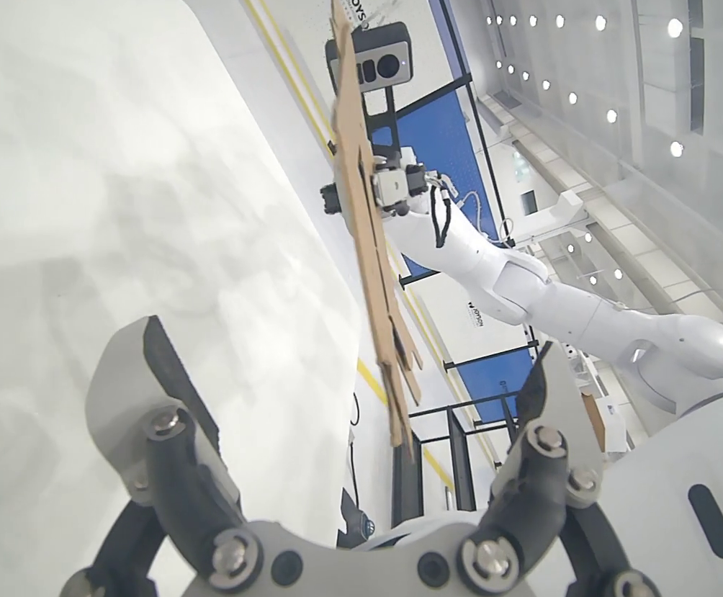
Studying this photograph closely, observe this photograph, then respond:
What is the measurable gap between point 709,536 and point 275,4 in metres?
3.23

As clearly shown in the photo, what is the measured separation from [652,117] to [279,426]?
5.74 meters

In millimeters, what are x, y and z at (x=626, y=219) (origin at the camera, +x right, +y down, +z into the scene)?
(3852, -1162, 4941)

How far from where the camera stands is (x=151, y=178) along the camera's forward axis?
32.5cm

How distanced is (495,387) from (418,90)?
3070mm

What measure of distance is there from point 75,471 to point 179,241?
0.21 m

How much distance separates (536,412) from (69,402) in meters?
0.26

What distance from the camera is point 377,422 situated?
206.0 centimetres

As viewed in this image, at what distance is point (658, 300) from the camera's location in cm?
433.4

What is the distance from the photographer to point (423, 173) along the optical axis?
276mm

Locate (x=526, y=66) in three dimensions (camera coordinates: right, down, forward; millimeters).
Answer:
(2812, -3966, 5978)

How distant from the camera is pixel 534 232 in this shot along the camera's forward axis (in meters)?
5.61

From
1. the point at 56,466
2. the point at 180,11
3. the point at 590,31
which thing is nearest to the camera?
the point at 56,466

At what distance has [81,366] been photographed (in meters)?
0.22

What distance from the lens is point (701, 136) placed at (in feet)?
11.91

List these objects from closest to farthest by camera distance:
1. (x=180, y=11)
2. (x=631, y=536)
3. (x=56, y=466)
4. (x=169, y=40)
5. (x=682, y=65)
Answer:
1. (x=56, y=466)
2. (x=631, y=536)
3. (x=169, y=40)
4. (x=180, y=11)
5. (x=682, y=65)

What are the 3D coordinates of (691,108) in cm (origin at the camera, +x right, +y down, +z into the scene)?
(364.6, -211.8, 364.9)

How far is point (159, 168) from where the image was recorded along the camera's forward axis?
0.34m

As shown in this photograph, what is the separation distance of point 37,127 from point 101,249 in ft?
0.31

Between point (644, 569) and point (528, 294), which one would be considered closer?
point (644, 569)

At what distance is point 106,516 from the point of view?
0.645 feet

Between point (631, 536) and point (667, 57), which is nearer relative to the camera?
point (631, 536)

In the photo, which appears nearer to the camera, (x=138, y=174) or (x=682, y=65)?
(x=138, y=174)
